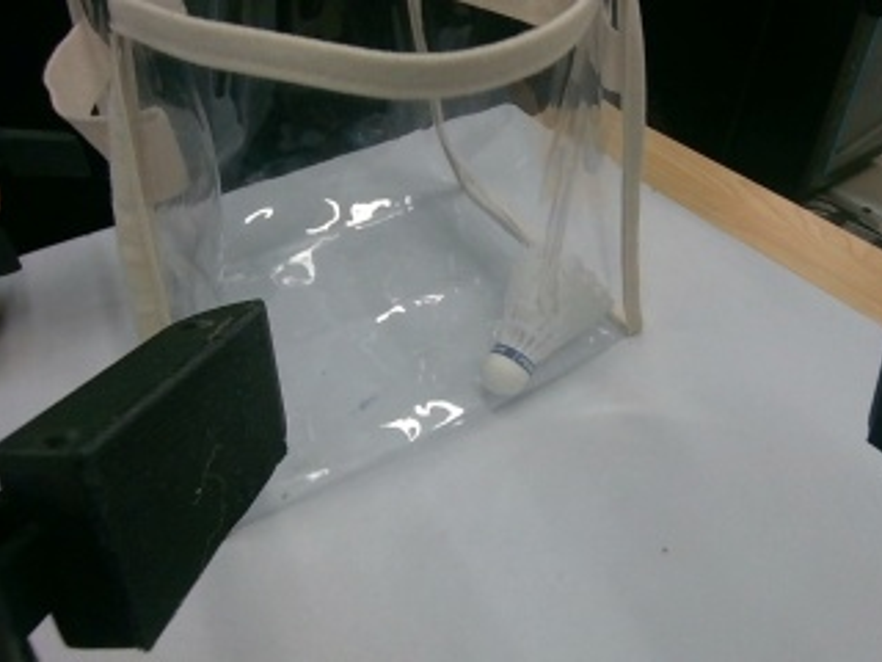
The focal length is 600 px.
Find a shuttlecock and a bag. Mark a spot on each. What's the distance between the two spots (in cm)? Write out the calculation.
Shuttlecock: pixel (558, 304), depth: about 37.1 cm
Bag: pixel (370, 150), depth: about 53.2 cm
Gap across the image: about 21.5 cm
Depth gap = 53.2 - 37.1 = 16.1 cm
Distance = sqrt(gap across the image^2 + depth gap^2) = sqrt(21.5^2 + 16.1^2) = 26.9 cm
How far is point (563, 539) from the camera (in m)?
0.271
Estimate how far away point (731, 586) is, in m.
0.255
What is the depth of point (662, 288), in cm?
39.1
